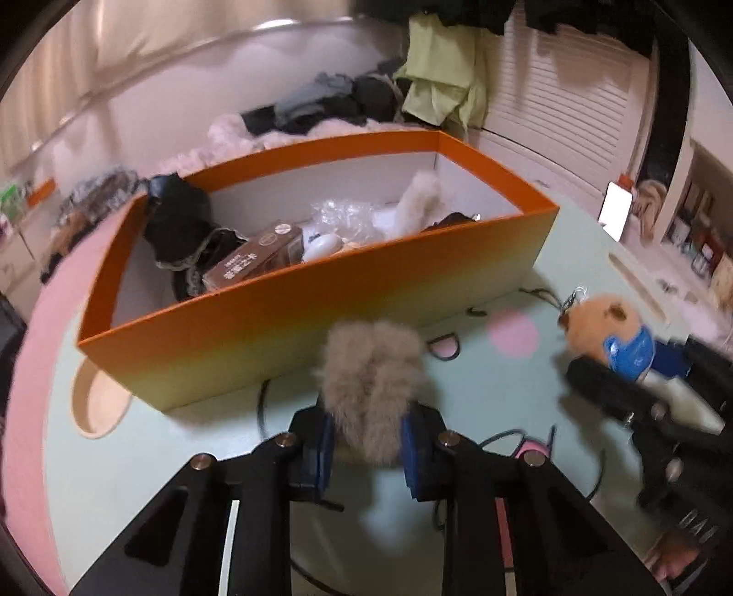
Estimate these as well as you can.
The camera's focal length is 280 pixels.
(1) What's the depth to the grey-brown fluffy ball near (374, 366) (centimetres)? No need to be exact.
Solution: about 10 centimeters
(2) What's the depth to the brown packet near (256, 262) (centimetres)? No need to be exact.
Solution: about 13 centimeters
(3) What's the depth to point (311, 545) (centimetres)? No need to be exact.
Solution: about 8 centimeters
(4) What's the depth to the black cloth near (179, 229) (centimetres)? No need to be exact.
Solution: about 13 centimeters
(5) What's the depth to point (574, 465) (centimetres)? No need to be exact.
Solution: about 10 centimeters
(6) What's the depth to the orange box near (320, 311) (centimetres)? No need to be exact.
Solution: about 11 centimeters
